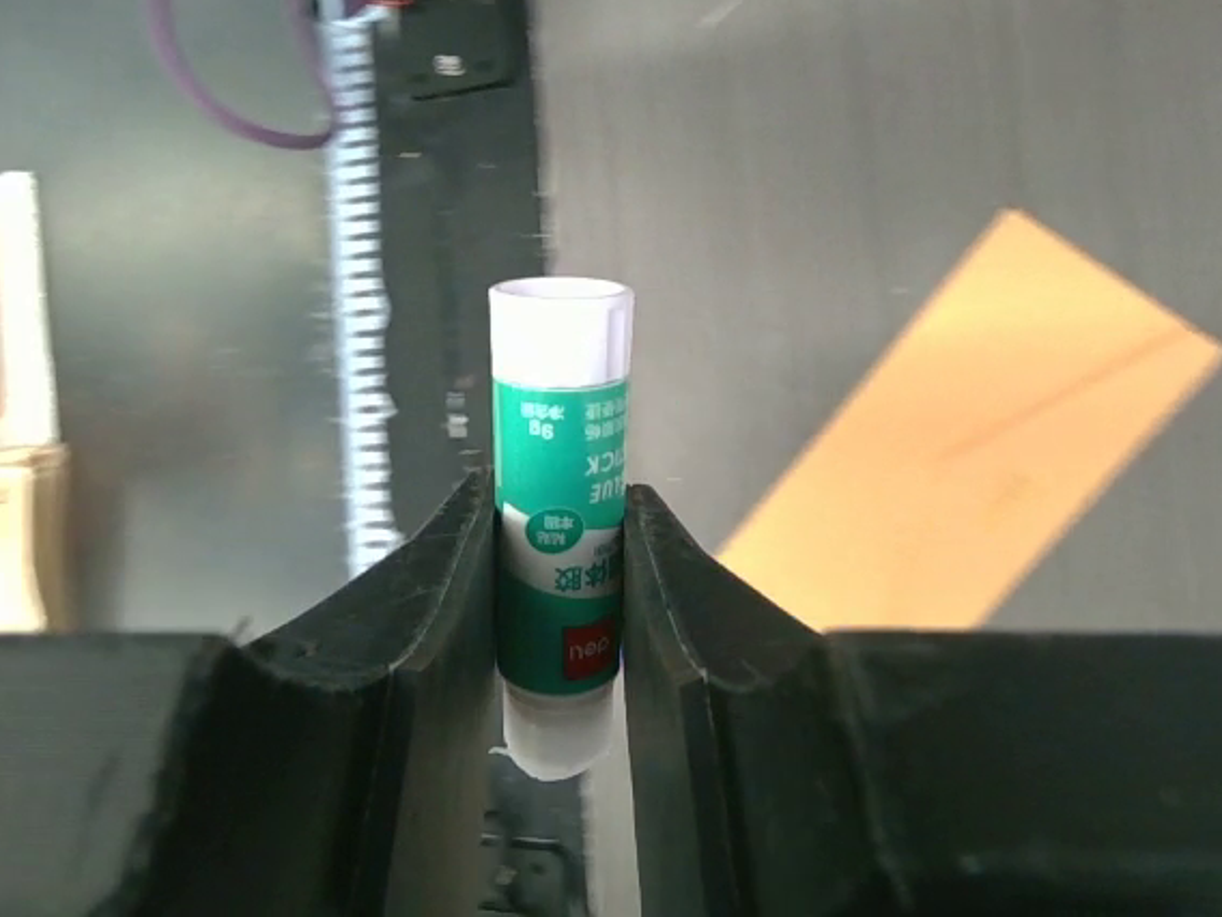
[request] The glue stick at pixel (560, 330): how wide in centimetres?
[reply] approx. 1.7 cm
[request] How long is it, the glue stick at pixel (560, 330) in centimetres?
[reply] approx. 7.7 cm
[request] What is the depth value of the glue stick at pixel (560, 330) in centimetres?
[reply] approx. 11.0 cm
